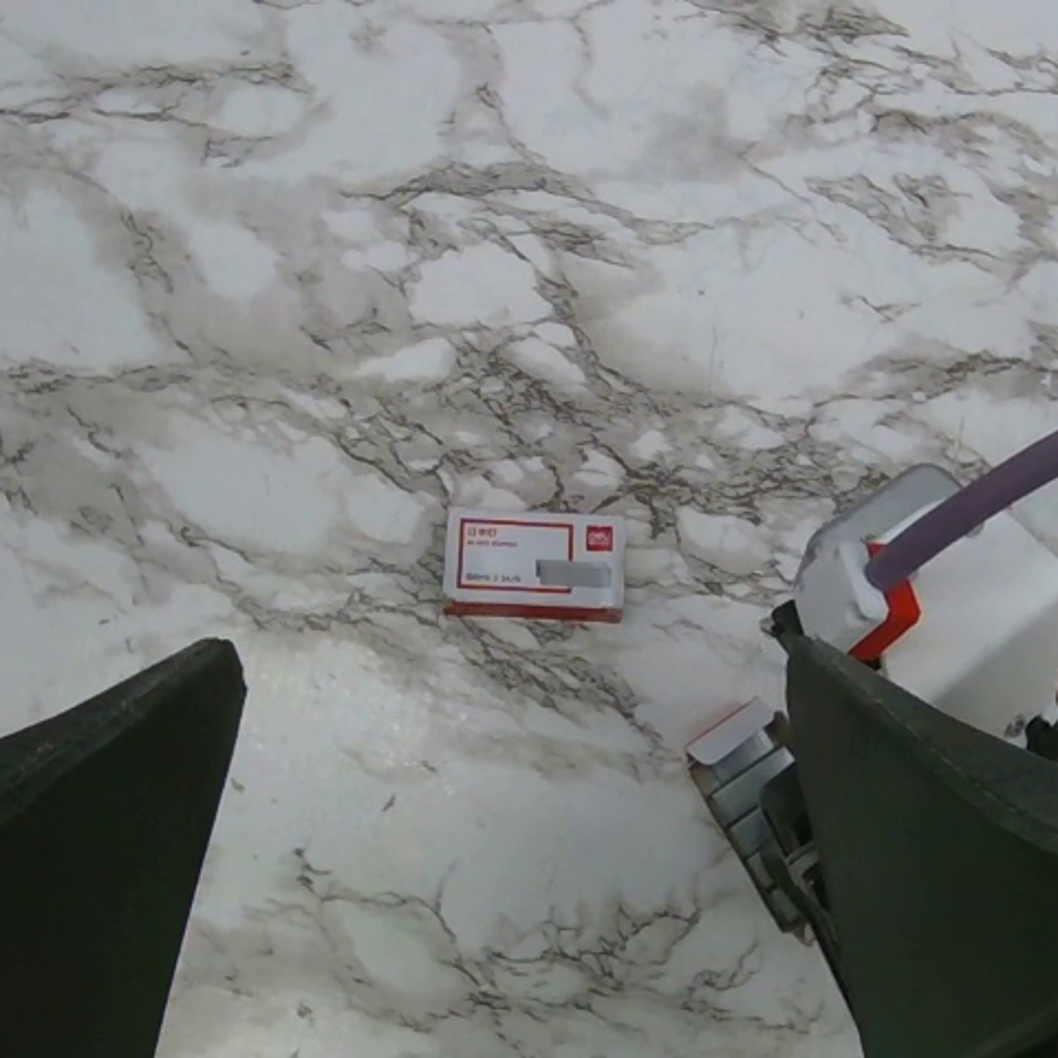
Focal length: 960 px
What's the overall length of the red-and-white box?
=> The estimated length of the red-and-white box is 6.6 centimetres.
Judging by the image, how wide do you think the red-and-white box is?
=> A grasp on the red-and-white box requires a jaw opening of about 3.9 centimetres.
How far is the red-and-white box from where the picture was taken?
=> In this image, the depth of the red-and-white box is roughly 35.8 centimetres.
